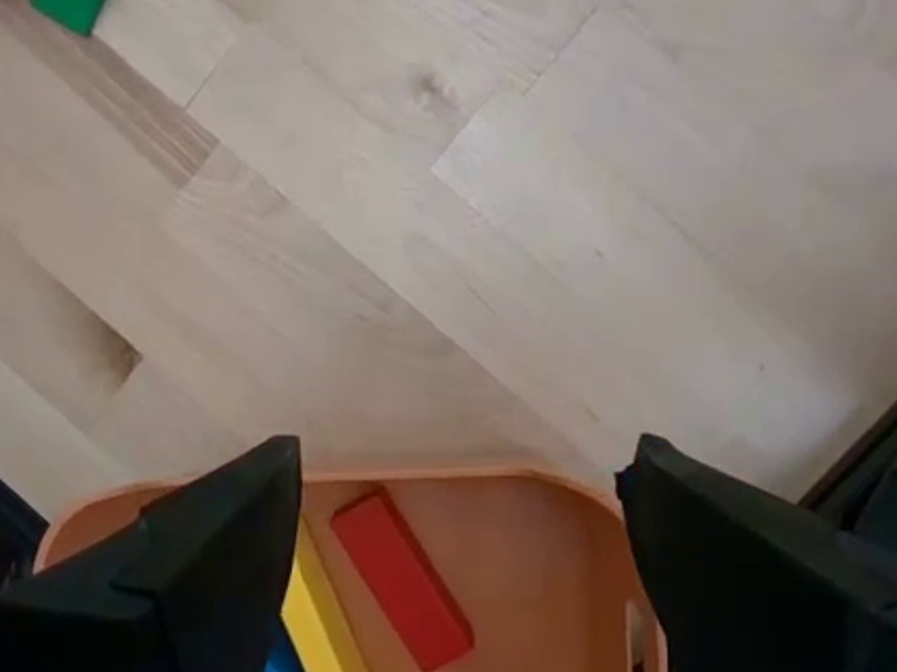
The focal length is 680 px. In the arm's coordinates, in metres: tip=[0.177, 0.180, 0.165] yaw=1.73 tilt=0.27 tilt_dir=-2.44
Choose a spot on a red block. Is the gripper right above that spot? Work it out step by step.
Red block: pixel (407, 587)
Where the gripper would land: (490, 331)
Offset right in the picture ≈ -0.032 m
Offset up in the picture ≈ -0.104 m
Picture right, in the arm's axes = (cos(yaw), sin(yaw)) = (cos(1.73), sin(1.73)) = (-0.159, 0.987)
Picture up, in the arm's axes = (-sin(yaw), cos(yaw)) = (-0.987, -0.159)
Move = offset right × picture right + offset up × picture up = -0.032 × (-0.159, 0.987) + (-0.104) × (-0.987, -0.159) = (0.108, -0.015) m
Goal = tip + move = (0.177, 0.180) + (0.108, -0.015) = (0.285, 0.165) m
Length of the move = √(0.108² + (-0.015)²) = 0.109 m
Lined up (within 0.02 m)? 0.109 ≥ 0.02, so no
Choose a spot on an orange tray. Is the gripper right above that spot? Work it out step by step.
Orange tray: pixel (522, 537)
Where the gripper would land: (490, 331)
Offset right in the picture ≈ 0.015 m
Offset up in the picture ≈ -0.087 m
Picture right, in the arm's axes = (cos(yaw), sin(yaw)) = (cos(1.73), sin(1.73)) = (-0.159, 0.987)
Picture up, in the arm's axes = (-sin(yaw), cos(yaw)) = (-0.987, -0.159)
Move = offset right × picture right + offset up × picture up = 0.015 × (-0.159, 0.987) + (-0.087) × (-0.987, -0.159) = (0.083, 0.029) m
Goal = tip + move = (0.177, 0.180) + (0.083, 0.029) = (0.260, 0.209) m
Length of the move = √(0.083² + 0.029²) = 0.088 m
Lined up (within 0.02 m)? 0.088 ≥ 0.02, so no
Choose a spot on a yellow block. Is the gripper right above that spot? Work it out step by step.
Yellow block: pixel (313, 616)
Where the gripper would land: (490, 331)
Offset right in the picture ≈ -0.068 m
Offset up in the picture ≈ -0.112 m
Picture right, in the arm's axes = (cos(yaw), sin(yaw)) = (cos(1.73), sin(1.73)) = (-0.159, 0.987)
Picture up, in the arm's axes = (-sin(yaw), cos(yaw)) = (-0.987, -0.159)
Move = offset right × picture right + offset up × picture up = -0.068 × (-0.159, 0.987) + (-0.112) × (-0.987, -0.159) = (0.121, -0.049) m
Goal = tip + move = (0.177, 0.180) + (0.121, -0.049) = (0.298, 0.131) m
Length of the move = √(0.121² + (-0.049)²) = 0.131 m
Lined up (within 0.02 m)? 0.131 ≥ 0.02, so no
